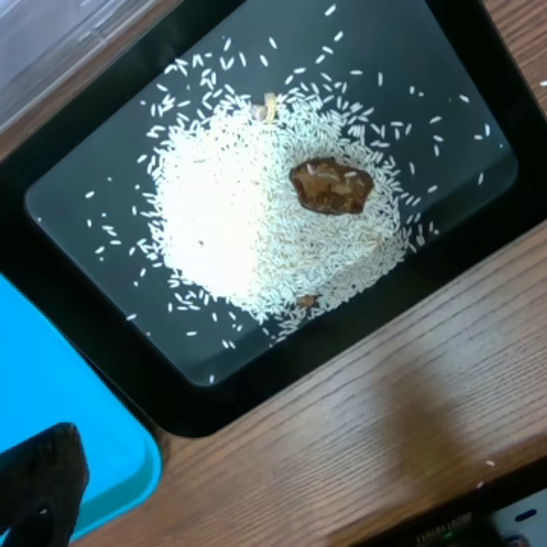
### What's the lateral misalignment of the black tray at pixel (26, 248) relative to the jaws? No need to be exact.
Left 17 centimetres

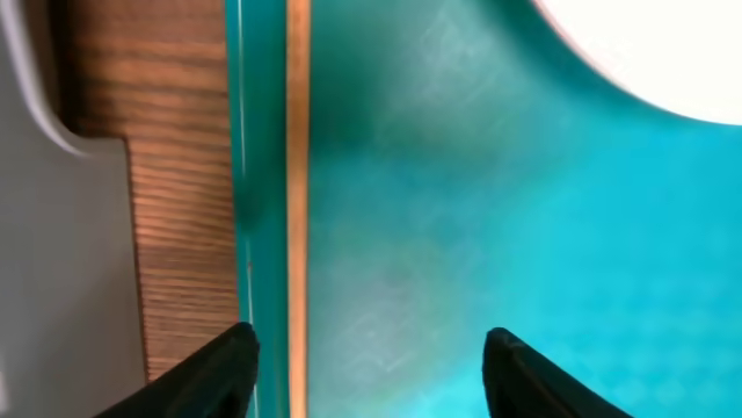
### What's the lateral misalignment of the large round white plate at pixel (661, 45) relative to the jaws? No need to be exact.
Right 9 centimetres

